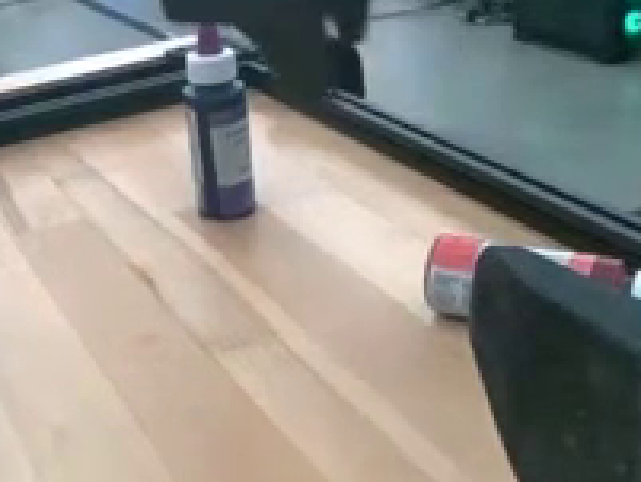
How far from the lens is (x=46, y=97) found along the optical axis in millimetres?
802

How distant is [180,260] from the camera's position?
0.559 meters

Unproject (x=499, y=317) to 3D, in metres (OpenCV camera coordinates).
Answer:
(0.017, 0.007, 0.110)

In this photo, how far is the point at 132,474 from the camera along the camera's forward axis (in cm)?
40.0

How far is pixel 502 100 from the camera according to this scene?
3127 millimetres

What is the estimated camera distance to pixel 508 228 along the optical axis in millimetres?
575

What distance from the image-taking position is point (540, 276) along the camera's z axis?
0.105 metres

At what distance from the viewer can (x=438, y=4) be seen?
4016 mm

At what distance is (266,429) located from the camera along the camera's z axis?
0.424 metres

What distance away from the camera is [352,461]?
40.5 cm
